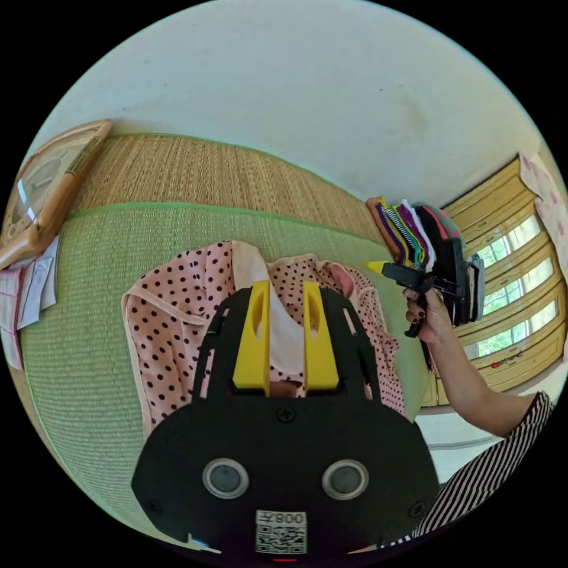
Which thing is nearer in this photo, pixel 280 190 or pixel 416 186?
pixel 280 190

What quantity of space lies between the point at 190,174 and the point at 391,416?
0.465m

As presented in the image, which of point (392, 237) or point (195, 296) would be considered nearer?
point (195, 296)

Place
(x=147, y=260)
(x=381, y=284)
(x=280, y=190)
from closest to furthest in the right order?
1. (x=147, y=260)
2. (x=280, y=190)
3. (x=381, y=284)

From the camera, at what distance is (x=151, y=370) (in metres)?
0.160

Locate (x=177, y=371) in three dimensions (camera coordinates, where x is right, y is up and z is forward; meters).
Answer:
(-0.145, -0.109, 0.180)

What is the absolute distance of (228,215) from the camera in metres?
0.311

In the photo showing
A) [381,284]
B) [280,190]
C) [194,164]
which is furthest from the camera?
[381,284]

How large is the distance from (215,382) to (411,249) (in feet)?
3.320

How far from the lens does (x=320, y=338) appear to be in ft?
0.263

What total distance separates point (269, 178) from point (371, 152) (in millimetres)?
534

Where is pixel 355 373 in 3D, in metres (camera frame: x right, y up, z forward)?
(0.030, -0.036, 0.064)

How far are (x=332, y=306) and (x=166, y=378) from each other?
224 millimetres

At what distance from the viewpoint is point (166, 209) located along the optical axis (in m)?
0.239

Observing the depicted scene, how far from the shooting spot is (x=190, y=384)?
0.183 metres

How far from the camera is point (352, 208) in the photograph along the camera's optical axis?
71.3 cm

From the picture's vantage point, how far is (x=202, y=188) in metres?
0.295

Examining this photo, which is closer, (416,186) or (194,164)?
(194,164)

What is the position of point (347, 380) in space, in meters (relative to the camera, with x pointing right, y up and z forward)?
(0.026, -0.038, 0.062)

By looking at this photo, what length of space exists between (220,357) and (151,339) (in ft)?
0.606

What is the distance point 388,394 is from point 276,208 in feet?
2.048

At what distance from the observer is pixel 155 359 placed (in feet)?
0.555

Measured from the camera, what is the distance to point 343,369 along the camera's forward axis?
6.6 cm
